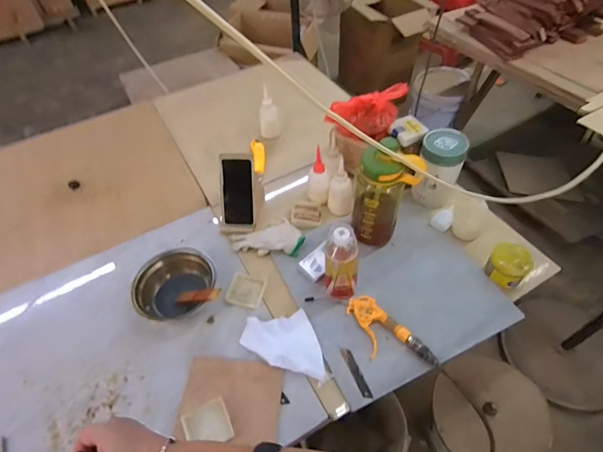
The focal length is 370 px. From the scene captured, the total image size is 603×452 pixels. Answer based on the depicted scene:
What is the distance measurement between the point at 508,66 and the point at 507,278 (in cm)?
114.3

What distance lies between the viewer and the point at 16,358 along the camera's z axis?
76.6 cm

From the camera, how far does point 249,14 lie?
2.317 metres

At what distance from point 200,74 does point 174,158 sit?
1059mm

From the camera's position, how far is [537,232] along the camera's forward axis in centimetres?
186.9

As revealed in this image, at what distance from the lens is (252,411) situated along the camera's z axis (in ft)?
2.248

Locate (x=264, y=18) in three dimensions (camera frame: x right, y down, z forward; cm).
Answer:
(-23.4, -130.8, 233.8)

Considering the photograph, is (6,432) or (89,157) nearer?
(6,432)

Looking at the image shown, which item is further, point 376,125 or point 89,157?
point 89,157

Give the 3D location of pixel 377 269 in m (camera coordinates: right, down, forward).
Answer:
(0.175, 0.100, 0.852)

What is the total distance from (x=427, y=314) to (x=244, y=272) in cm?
41.1

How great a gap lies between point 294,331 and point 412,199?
0.503m

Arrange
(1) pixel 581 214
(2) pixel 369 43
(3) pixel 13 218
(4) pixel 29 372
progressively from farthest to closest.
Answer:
(2) pixel 369 43, (1) pixel 581 214, (3) pixel 13 218, (4) pixel 29 372

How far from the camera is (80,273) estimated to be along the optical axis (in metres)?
0.895

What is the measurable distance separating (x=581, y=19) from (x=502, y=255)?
1.422 m

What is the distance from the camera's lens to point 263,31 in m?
2.370

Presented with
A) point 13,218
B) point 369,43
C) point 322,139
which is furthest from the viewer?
point 369,43

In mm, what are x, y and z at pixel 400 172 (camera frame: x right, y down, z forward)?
(191, -104, 719)

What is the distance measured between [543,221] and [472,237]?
3.502 ft

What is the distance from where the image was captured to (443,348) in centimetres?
71.1

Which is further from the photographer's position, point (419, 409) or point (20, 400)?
point (419, 409)

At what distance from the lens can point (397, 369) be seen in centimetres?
70.2

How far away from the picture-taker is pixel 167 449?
1.170ft
